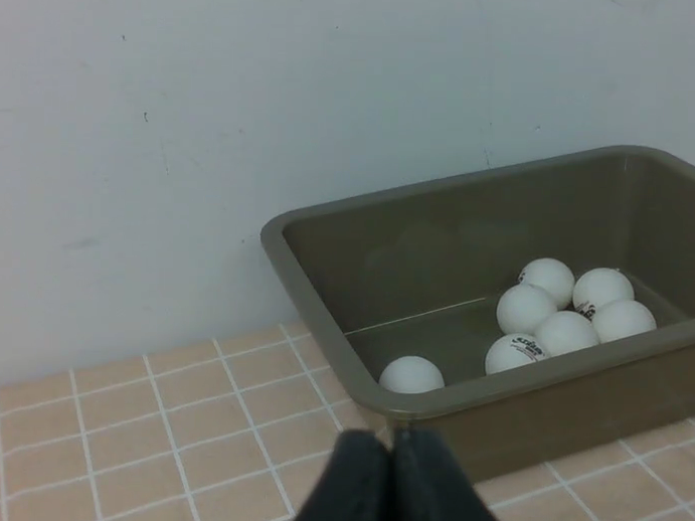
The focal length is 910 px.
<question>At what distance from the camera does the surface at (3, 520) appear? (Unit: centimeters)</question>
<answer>Roughly 50.5 cm.</answer>
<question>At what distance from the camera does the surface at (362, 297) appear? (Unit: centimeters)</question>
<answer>Roughly 63.7 cm.</answer>
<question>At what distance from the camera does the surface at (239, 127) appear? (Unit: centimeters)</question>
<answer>Roughly 58.5 cm.</answer>
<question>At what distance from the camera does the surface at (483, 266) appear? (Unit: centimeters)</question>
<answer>Roughly 65.9 cm.</answer>
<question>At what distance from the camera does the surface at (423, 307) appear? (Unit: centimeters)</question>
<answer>Roughly 65.7 cm.</answer>
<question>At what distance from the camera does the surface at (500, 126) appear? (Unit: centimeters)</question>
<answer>Roughly 64.6 cm.</answer>
